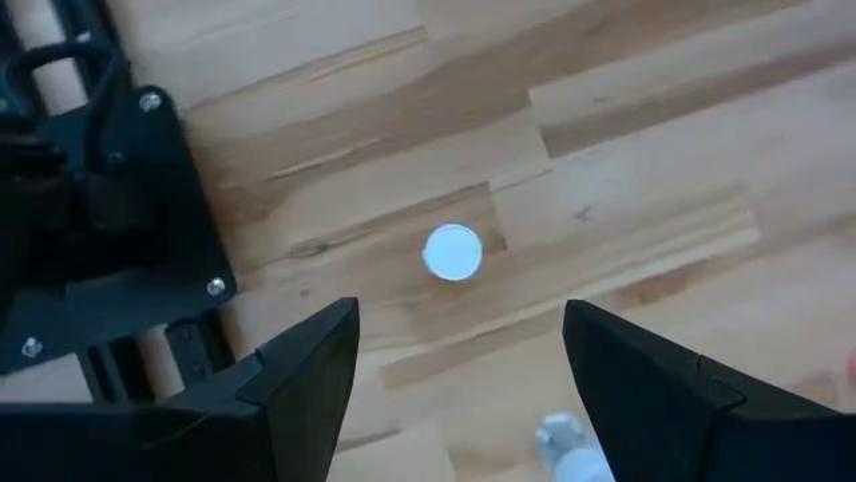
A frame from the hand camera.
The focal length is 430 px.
> How much more forward travel do the fingers need to be level with the white-capped bottle (cm)? Answer in a sentence.
Measured along the approach axis, the fingertips are short of the white-capped bottle by 9.2 centimetres.
